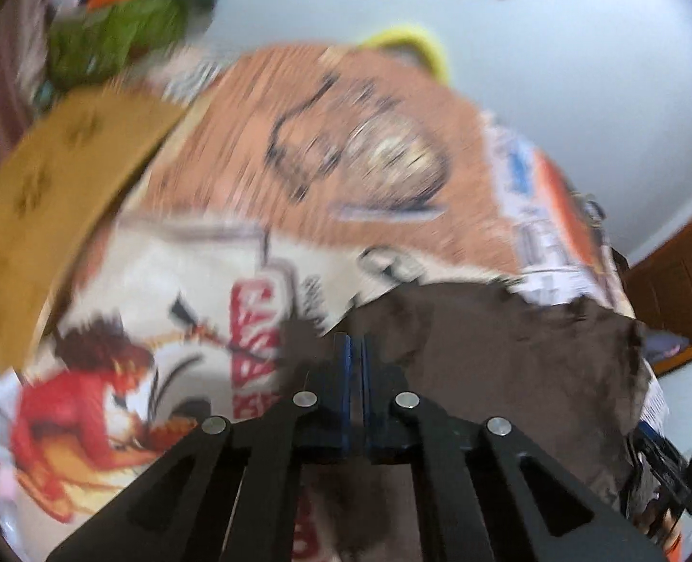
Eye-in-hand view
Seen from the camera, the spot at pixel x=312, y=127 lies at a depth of 31 cm.
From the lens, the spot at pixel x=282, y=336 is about 22 cm away.
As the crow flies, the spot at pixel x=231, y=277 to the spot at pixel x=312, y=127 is 20 cm.
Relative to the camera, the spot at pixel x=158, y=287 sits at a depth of 20 cm.
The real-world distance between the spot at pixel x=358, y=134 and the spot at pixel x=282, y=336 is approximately 25 cm.
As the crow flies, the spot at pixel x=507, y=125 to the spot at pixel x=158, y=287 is 56 cm.
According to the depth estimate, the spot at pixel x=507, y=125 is 41 cm from the camera.
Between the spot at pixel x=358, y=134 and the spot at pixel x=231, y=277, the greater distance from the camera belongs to the spot at pixel x=358, y=134.
